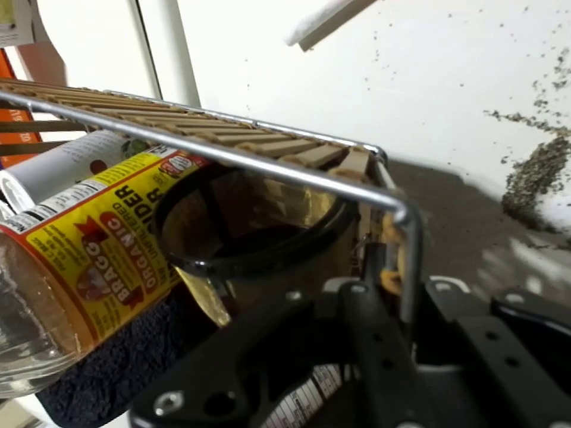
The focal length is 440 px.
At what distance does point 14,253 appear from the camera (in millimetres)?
206

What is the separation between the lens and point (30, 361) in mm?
205

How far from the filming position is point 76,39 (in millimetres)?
397

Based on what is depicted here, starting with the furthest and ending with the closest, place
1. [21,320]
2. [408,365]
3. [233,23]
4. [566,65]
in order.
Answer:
[233,23], [21,320], [566,65], [408,365]

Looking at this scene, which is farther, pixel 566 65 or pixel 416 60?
pixel 416 60

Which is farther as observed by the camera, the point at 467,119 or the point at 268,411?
the point at 467,119

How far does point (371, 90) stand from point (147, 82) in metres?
0.202

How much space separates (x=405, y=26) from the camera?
0.221m

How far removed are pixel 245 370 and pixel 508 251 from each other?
0.637 ft

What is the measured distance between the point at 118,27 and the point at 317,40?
18.6cm

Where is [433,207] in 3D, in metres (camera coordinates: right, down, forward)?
(0.088, -0.004, 0.254)

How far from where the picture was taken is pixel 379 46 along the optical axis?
0.235 metres

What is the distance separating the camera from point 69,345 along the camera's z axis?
20.6 centimetres

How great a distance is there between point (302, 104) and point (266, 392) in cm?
21.5

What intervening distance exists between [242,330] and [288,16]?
0.216 meters

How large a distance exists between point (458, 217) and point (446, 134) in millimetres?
49

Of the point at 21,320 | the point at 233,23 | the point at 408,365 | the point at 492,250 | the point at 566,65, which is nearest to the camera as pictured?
the point at 408,365

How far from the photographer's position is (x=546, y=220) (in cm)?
21.6

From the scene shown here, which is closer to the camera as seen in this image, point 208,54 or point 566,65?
point 566,65

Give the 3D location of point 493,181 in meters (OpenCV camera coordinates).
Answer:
(0.110, -0.017, 0.225)

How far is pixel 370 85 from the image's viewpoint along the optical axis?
24.8cm

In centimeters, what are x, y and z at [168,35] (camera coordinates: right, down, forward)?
(-8.8, -13.4, 33.4)

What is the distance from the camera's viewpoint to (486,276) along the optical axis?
25.0cm
